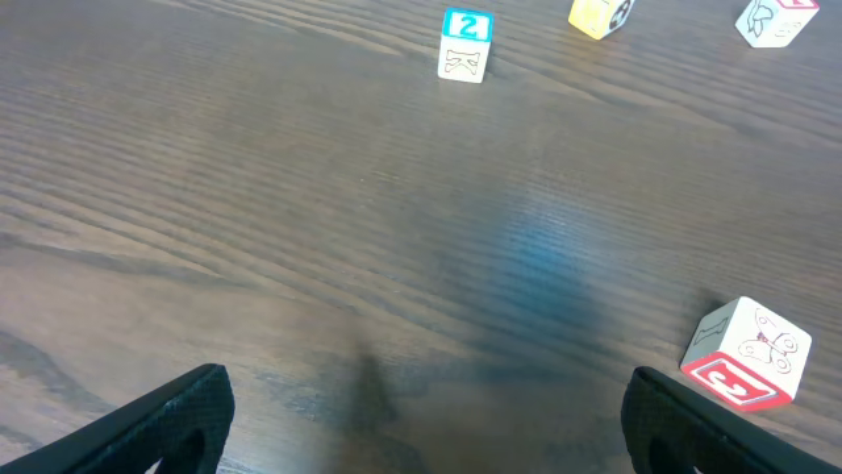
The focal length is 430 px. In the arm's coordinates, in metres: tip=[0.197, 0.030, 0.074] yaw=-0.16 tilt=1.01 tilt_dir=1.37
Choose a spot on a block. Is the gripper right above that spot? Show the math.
Block: at (743, 361)
Where the gripper would land: (406, 436)
Offset right in the image ≈ 0.128 m
Offset up in the image ≈ 0.025 m
Image right, in the arm's axes = (cos(yaw), sin(yaw)) = (cos(-0.16), sin(-0.16)) = (0.987, -0.159)
Image up, in the arm's axes = (-sin(yaw), cos(yaw)) = (0.159, 0.987)
Move = offset right × image right + offset up × image up = 0.128 × (0.987, -0.159) + 0.025 × (0.159, 0.987) = (0.130, 0.004) m
Goal = tip + move = (0.197, 0.030) + (0.130, 0.004) = (0.327, 0.034) m
Distance to move = √(0.130² + 0.004²) = 0.130 m
Lined up (within 0.02 m)? 0.130 ≥ 0.02, so no
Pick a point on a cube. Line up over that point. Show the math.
Cube: at (772, 20)
Where the gripper would land: (406, 436)
Offset right in the image ≈ 0.250 m
Offset up in the image ≈ 0.270 m
Image right, in the arm's axes = (cos(yaw), sin(yaw)) = (cos(-0.16), sin(-0.16)) = (0.987, -0.159)
Image up, in the arm's axes = (-sin(yaw), cos(yaw)) = (0.159, 0.987)
Move = offset right × image right + offset up × image up = 0.250 × (0.987, -0.159) + 0.270 × (0.159, 0.987) = (0.290, 0.227) m
Goal = tip + move = (0.197, 0.030) + (0.290, 0.227) = (0.487, 0.257) m
Distance to move = √(0.290² + 0.227²) = 0.368 m
Lined up before the move (within 0.02 m)? 0.368 ≥ 0.02, so no
